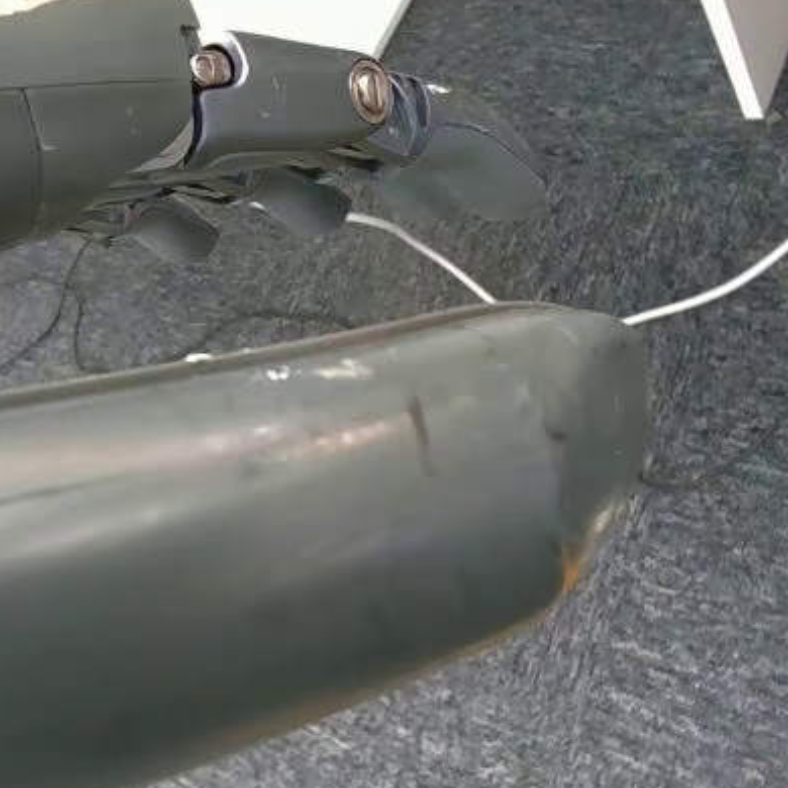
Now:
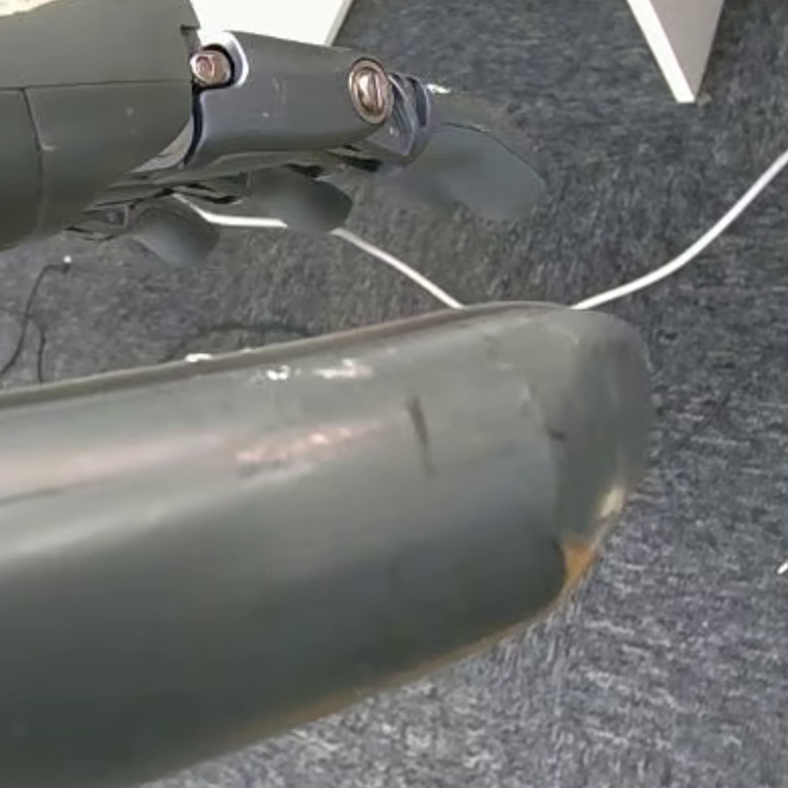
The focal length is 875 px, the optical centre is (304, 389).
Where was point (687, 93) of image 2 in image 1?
[756, 110]
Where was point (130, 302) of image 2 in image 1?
[170, 281]
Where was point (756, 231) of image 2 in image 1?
out of view
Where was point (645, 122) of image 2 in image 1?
[710, 136]
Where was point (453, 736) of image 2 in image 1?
[468, 745]
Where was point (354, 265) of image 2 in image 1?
[400, 261]
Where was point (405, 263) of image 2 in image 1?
[452, 263]
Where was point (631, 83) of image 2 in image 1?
[698, 95]
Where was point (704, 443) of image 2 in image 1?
[748, 470]
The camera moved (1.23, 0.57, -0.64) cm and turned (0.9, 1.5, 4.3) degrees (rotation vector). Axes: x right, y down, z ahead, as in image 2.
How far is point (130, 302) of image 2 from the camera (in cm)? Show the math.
Match in image 1: (170, 281)
Lens distortion: small
With the camera's turn undone = (170, 281) rotated by (-0.9, -1.5, -4.3) degrees = (139, 306)
Shift in x = 139 − 130 = 9 px, too small to triangulate
Depth by eye ≈ 101.6 cm
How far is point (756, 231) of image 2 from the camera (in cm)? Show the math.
Match in image 1: out of view, so can't triangulate
Depth by eye ≈ 68.3 cm
